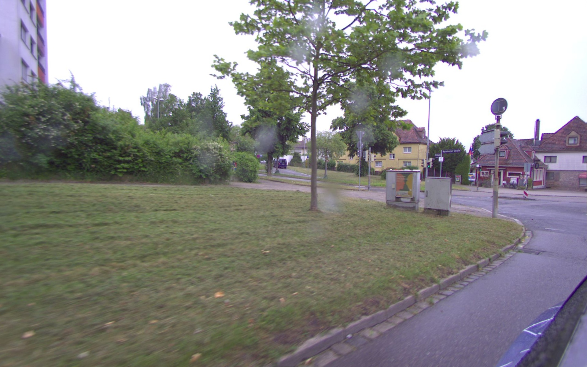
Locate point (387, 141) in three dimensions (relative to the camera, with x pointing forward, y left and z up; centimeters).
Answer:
(4491, -1444, 551)

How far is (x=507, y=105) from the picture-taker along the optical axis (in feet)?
34.9

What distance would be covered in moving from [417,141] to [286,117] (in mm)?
37875

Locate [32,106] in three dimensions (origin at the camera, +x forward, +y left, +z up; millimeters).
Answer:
(11887, 10049, 2783)

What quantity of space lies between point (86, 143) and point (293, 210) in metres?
9.95

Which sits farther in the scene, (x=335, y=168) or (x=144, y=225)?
(x=335, y=168)

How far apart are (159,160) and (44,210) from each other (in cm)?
983

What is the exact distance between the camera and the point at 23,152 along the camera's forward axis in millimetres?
11495

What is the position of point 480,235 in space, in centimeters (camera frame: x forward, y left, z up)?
(706, -445, -125)

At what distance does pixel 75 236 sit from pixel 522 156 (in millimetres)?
55090

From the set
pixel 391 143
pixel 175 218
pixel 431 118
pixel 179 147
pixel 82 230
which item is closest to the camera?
pixel 82 230

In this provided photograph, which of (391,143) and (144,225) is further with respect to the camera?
(391,143)

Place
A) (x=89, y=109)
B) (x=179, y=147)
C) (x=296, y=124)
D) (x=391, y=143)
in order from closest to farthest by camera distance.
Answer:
1. (x=89, y=109)
2. (x=179, y=147)
3. (x=296, y=124)
4. (x=391, y=143)

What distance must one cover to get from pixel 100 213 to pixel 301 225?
411 cm

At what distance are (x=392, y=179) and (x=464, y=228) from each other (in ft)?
12.3

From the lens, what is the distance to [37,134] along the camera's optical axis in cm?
1145

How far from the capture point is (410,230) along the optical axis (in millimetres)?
7248

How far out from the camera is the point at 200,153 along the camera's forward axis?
1593 cm

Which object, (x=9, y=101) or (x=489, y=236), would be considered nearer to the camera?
(x=489, y=236)

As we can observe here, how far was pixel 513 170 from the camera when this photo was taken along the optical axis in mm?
44831

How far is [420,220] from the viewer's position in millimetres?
8996

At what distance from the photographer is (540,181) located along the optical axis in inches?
1813

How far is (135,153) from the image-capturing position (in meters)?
14.0
